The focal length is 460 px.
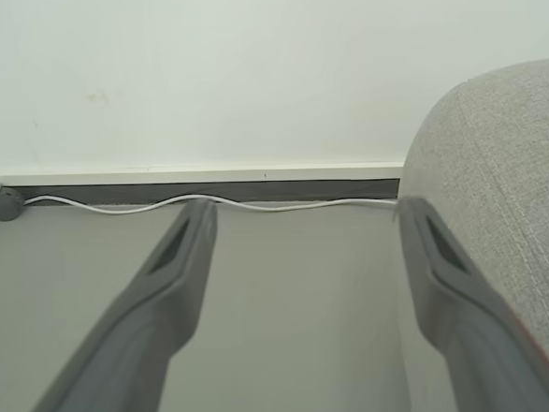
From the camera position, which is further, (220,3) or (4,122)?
(4,122)

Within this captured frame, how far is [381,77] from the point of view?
627 mm

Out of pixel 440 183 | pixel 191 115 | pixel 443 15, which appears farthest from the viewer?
pixel 191 115

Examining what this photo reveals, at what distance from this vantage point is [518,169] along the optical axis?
0.248 m

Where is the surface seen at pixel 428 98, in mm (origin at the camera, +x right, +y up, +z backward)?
(221, 152, -638)

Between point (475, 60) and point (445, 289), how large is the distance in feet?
1.969

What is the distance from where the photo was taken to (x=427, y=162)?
34.0 cm

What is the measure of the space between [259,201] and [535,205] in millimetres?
575

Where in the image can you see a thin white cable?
(147,209)

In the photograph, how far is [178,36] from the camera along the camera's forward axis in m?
0.630

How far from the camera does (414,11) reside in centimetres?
56.6

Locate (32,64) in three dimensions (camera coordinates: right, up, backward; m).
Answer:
(-0.364, 0.213, -0.685)

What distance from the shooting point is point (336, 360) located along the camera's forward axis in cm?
53.6

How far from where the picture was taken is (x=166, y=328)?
8.7cm

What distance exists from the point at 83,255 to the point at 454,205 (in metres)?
0.619

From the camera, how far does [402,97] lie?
641 mm

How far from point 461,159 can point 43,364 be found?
1.801 feet

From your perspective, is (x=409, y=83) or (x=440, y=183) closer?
(x=440, y=183)

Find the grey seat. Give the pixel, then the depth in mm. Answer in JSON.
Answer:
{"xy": [515, 149], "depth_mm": 261}
